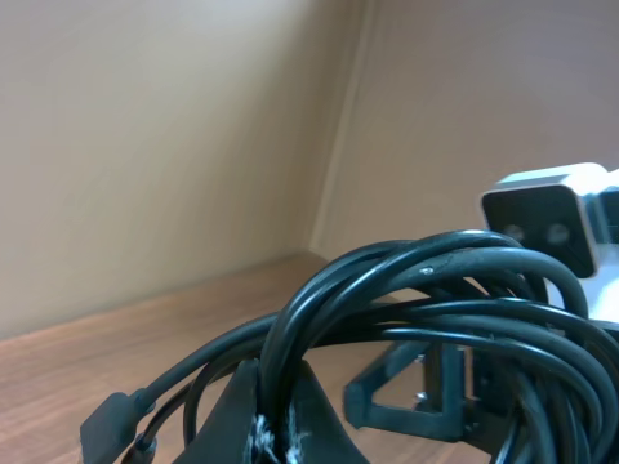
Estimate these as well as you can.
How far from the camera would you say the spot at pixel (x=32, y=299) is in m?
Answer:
0.592 metres
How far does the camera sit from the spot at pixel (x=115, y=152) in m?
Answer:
0.601 metres
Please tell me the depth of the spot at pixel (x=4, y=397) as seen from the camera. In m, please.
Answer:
0.485 metres
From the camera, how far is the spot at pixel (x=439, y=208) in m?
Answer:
0.848 metres
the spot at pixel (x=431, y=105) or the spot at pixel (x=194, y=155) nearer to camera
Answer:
the spot at pixel (x=194, y=155)
